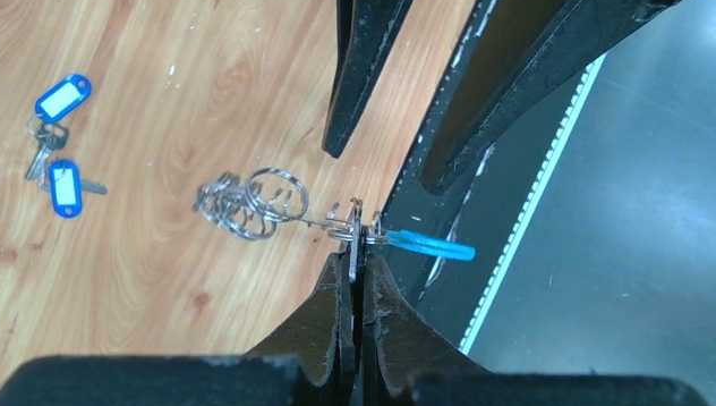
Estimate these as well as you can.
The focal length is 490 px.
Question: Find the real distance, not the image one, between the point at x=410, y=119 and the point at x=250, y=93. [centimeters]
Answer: 14.1 cm

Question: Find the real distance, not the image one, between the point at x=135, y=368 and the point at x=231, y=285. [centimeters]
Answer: 41.6 cm

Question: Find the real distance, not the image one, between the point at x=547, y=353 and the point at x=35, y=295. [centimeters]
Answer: 46.9 cm

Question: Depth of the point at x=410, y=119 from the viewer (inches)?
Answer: 17.3 in

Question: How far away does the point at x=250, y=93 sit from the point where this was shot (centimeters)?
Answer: 41.8 cm

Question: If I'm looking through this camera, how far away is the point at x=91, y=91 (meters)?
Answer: 0.401 m

